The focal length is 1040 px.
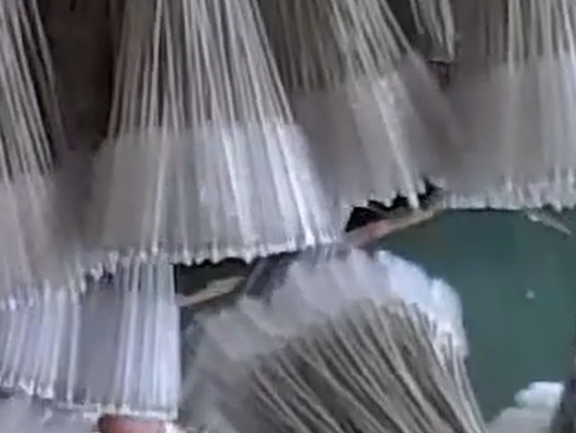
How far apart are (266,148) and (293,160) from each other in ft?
0.049

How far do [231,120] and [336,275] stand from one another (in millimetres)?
85

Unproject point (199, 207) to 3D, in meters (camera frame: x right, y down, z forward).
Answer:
(-0.038, -0.004, 0.452)

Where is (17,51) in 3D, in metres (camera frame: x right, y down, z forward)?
(-0.127, -0.077, 0.481)

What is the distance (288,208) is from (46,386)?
0.196 m

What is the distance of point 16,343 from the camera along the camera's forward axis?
1.822 ft

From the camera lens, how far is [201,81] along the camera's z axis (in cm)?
46.2

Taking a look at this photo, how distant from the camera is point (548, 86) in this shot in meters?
0.466

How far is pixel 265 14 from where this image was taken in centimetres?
49.4

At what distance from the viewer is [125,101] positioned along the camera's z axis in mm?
465

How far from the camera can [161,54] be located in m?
0.466

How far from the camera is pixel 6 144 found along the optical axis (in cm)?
46.9

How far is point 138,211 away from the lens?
0.452 meters

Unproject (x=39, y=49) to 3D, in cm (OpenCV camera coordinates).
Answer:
(-12.0, -8.1, 49.3)

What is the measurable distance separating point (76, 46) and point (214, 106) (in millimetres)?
111

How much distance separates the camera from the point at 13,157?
470 mm

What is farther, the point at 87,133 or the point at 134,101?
the point at 87,133

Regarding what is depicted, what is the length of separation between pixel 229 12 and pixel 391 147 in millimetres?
97
